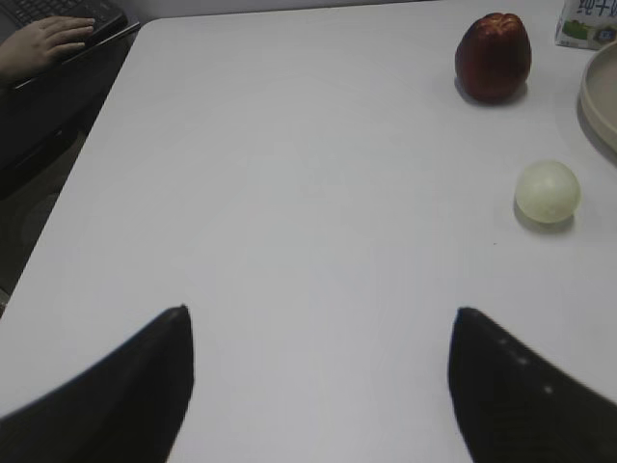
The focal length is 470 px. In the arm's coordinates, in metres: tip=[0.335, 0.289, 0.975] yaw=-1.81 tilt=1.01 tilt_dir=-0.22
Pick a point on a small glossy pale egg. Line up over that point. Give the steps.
Small glossy pale egg: at (549, 191)
Going straight down, the gripper lands: below the image
Offset right in the image ~ 0.186 m
Offset up in the image ~ 0.208 m
Image right, in the arm's axes = (cos(yaw), sin(yaw)) = (cos(-1.81), sin(-1.81)) = (-0.237, -0.972)
Image up, in the arm's axes = (-sin(yaw), cos(yaw)) = (0.972, -0.237)
Move = offset right * image right + offset up * image up = 0.186 * (-0.237, -0.972) + 0.208 * (0.972, -0.237) = (0.158, -0.230) m
New position = tip + move = (0.335, 0.289) + (0.158, -0.230) = (0.493, 0.059) m
Length of the move = sqrt(0.158**2 + (-0.230)**2) = 0.279 m
Lined up to begin with (within 0.02 m)? 0.279 >= 0.02, so no
